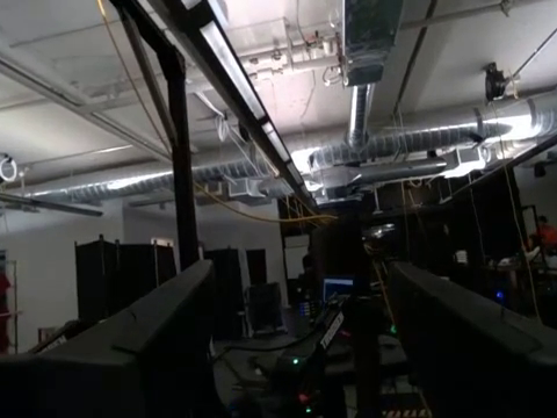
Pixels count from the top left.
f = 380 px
Input: Work out whether the point at (505, 94) or the point at (58, 312) is the more distant one. Reply in plain English.
Output: It's the point at (58, 312).
Input: As seen in the photo, which lies farther from the camera: the point at (320, 142) or the point at (240, 27)? Reply in plain English.
Output: The point at (320, 142) is deeper.
Input: How far does the camera sit from the point at (27, 89)? Round it. Reply in plain English.
Output: The camera is 3.3 metres from the point at (27, 89).
Input: How long would a straight line from the point at (498, 156) to the point at (58, 312) be? Round it. Reply in plain English.
Output: 6.3 metres or so.
Input: Pick the farther one: the point at (154, 142) or the point at (498, 156). Reply in plain English.
Output: The point at (498, 156).
